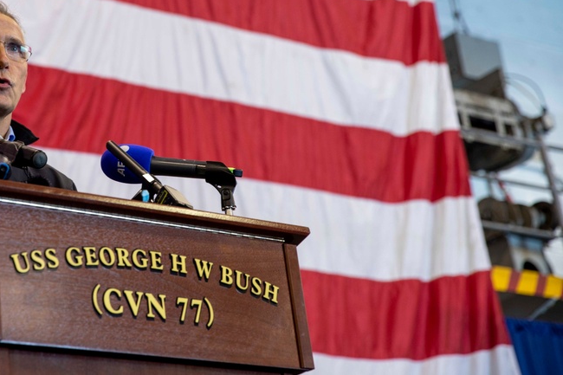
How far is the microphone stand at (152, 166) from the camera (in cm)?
375.2
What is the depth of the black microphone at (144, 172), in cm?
368.1
